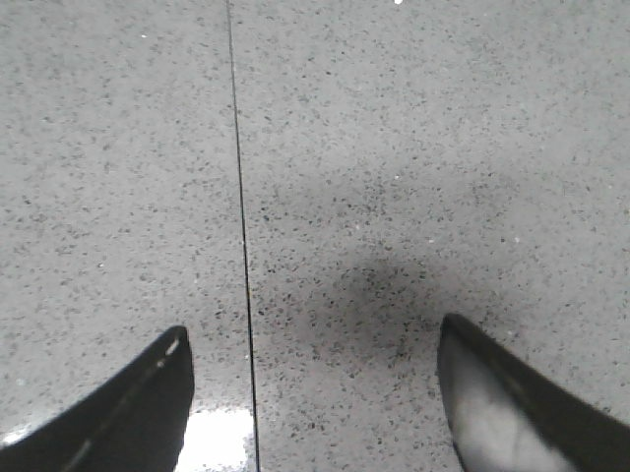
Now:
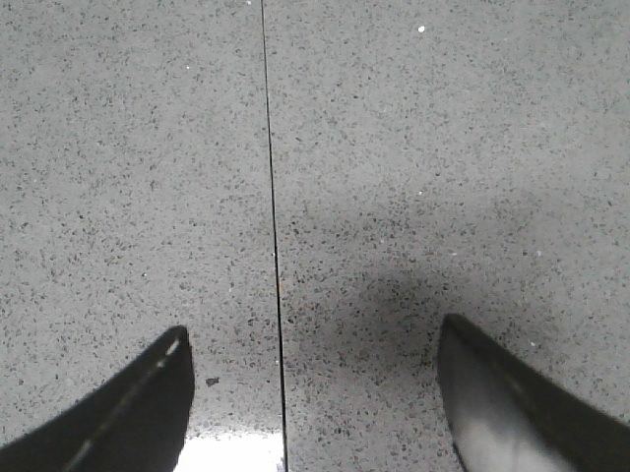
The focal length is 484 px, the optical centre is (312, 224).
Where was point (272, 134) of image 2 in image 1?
[238, 112]
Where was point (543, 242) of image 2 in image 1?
[522, 228]
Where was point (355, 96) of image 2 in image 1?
[328, 72]
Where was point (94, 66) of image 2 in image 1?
[37, 33]
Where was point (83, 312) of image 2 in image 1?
[33, 306]
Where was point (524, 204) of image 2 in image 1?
[502, 188]
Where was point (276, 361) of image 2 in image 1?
[246, 355]
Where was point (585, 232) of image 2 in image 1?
[563, 218]
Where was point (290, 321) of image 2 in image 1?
[261, 313]
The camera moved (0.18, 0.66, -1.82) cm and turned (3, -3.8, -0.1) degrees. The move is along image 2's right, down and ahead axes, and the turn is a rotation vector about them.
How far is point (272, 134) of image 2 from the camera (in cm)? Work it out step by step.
Match in image 1: (238, 112)
Lens distortion: small
Without the rotation = (238, 112) rotated by (-3, 3.8, 0.1) degrees = (271, 139)
Shift in y = 139 - 134 = 5 px, too small to triangulate
Estimated depth ~ 32.2 cm
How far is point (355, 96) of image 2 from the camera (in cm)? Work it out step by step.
Match in image 1: (328, 72)
Lens distortion: small
Without the rotation = (328, 72) rotated by (-3, 3.8, 0.1) degrees = (360, 99)
Shift in x = 360 - 355 = 5 px, too small to triangulate
Estimated depth ~ 33.1 cm
